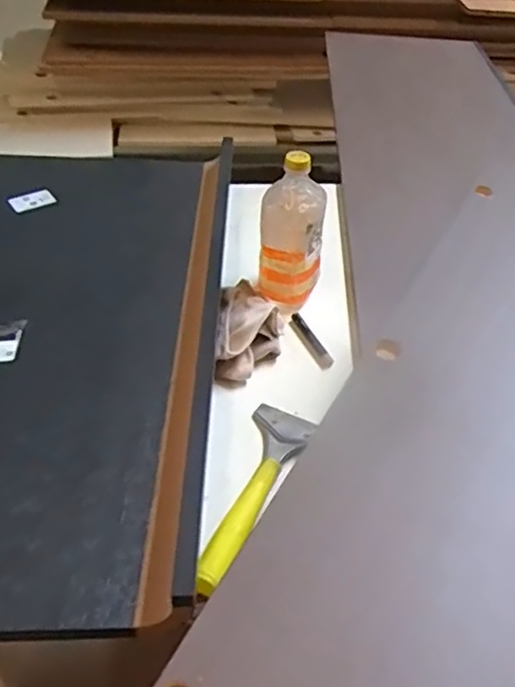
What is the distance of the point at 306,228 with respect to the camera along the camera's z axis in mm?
786

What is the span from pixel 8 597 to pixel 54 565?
41 millimetres

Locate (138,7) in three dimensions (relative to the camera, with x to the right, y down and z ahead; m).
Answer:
(-0.347, -0.968, 1.761)

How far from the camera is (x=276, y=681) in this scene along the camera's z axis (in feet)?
1.716

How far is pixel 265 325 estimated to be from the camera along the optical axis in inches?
31.32

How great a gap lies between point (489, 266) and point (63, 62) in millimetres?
1482

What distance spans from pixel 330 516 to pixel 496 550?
0.155 meters

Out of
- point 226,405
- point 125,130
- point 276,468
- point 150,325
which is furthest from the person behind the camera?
point 125,130

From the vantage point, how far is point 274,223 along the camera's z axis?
0.796m

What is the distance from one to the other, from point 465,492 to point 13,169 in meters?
0.890

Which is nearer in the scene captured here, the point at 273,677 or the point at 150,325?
the point at 273,677

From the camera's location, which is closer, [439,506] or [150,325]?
[439,506]

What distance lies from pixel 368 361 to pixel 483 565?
0.263 meters

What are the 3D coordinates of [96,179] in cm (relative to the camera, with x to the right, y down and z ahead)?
(-28.7, -29.7, 114.7)

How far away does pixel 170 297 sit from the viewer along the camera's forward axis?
0.868m

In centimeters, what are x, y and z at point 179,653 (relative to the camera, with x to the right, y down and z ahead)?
(-5.8, 23.7, 54.5)

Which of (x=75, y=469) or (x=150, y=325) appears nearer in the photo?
(x=75, y=469)

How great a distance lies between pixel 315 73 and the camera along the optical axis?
80.24 inches

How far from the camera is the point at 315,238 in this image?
83.8 cm

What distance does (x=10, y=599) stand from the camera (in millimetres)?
596

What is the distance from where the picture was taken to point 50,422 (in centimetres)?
71.5

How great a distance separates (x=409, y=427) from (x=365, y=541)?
5.54 inches

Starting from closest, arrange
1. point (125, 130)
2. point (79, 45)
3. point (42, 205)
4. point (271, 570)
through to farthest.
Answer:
point (271, 570) < point (42, 205) < point (79, 45) < point (125, 130)
